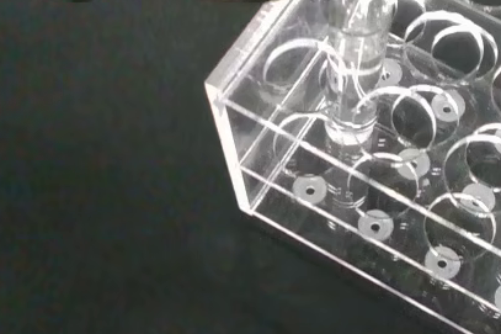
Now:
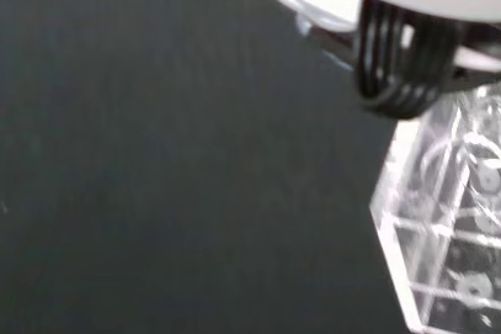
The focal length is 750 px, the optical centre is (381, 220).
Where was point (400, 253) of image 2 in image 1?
[232, 135]
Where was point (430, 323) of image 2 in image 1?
[258, 209]
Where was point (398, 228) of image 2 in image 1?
[232, 111]
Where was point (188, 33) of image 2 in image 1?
out of view
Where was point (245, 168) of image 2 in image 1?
[127, 11]
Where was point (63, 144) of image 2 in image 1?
out of view
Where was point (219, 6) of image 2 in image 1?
out of view
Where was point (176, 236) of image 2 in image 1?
[39, 58]
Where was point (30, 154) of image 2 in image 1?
out of view
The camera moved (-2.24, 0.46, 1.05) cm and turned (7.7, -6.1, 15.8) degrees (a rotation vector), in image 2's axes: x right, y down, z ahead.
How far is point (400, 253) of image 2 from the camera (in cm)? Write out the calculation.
Match in image 1: (232, 135)
Lens distortion: small
Without the rotation = (232, 135) rotated by (-7.7, 6.1, -15.8) degrees = (310, 268)
Shift in x = 310 - 400 = -90 px
Pixels from centre = 310 - 381 = -71 px
Depth = (focal length * move right - pixels from centre * move ahead) / shift = (750 * (-2.24) - (-71) * 1.05) / (-90) = (-1680 - (-74.55)) / (-90) = -1605.45 / (-90) = 17.8 cm
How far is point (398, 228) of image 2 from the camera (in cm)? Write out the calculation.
Match in image 1: (232, 111)
Lens distortion: small
Without the rotation = (232, 111) rotated by (-7.7, 6.1, -15.8) degrees = (304, 245)
Shift in x = 304 - 398 = -94 px
Pixels from centre = 304 - 381 = -77 px
Depth = (focal length * move right - pixels from centre * move ahead) / shift = (750 * (-2.24) - (-77) * 1.05) / (-94) = (-1680 - (-80.85)) / (-94) = -1599.15 / (-94) = 17.0 cm
